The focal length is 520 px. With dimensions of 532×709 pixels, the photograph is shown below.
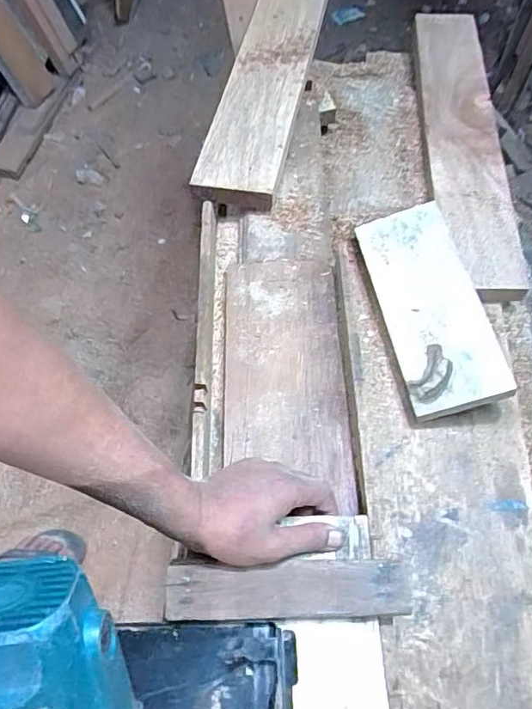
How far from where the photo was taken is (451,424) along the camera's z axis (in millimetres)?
598

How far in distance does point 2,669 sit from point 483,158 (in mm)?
828

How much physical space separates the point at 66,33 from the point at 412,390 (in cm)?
191.7

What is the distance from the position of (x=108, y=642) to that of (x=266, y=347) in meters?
0.357

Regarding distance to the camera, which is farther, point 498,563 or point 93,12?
point 93,12

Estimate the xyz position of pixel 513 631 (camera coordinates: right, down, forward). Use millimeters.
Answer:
(234, 262, 487)

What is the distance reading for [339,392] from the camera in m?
0.539

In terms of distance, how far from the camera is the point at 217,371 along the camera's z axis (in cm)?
58.3

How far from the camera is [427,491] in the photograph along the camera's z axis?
560mm

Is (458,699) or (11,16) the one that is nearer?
(458,699)

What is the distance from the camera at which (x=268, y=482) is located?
422mm

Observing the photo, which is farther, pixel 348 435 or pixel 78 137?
pixel 78 137

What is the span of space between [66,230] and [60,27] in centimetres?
79.8

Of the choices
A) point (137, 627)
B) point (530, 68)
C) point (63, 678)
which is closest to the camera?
point (63, 678)

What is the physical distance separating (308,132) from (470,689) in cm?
71.2

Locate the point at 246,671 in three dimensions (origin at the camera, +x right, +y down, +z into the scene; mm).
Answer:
(-15, 244, 392)

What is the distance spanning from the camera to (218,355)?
601 mm

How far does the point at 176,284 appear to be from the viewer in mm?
1461

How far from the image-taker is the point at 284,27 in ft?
2.763

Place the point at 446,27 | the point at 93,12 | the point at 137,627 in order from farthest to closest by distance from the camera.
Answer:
the point at 93,12 → the point at 446,27 → the point at 137,627

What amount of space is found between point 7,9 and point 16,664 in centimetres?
198.4

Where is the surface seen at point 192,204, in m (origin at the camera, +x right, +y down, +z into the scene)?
(-0.216, -0.443, 1.562)

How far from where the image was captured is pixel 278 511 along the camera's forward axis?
1.344 feet
